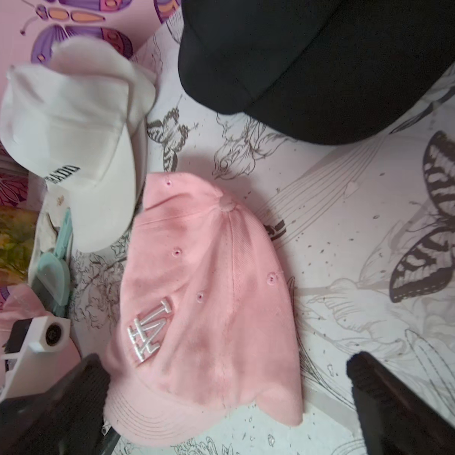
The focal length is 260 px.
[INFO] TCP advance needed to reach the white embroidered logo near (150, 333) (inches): 2.7
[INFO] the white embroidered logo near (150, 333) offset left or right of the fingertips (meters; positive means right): -0.056
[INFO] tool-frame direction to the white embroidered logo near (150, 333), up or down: down
